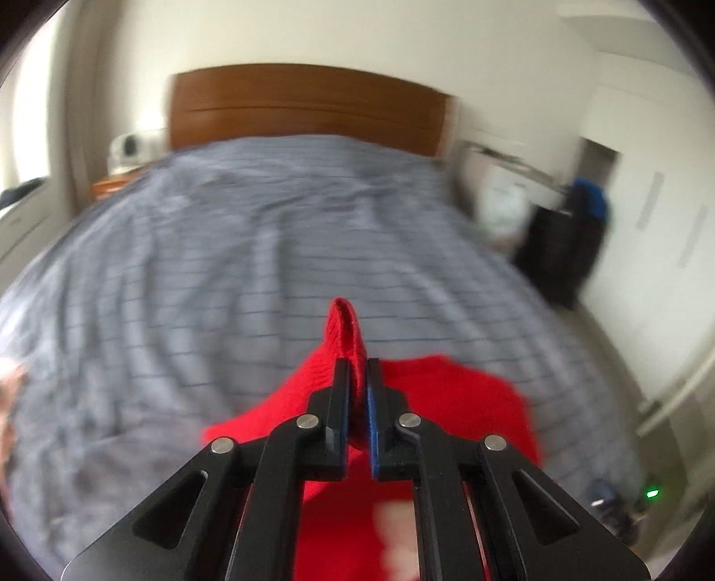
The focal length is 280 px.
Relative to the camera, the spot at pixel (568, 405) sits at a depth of 37.9 centimeters.
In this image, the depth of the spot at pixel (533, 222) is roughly 149.7 centimeters.
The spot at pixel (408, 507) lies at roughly 23.4 centimeters from the camera.
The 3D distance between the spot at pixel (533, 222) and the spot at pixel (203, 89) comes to 223.3 centimeters.
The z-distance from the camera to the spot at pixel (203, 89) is 109.2 centimeters.
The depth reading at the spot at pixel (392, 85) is 124.7 centimeters.
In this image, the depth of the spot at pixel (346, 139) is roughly 125.0 centimeters.
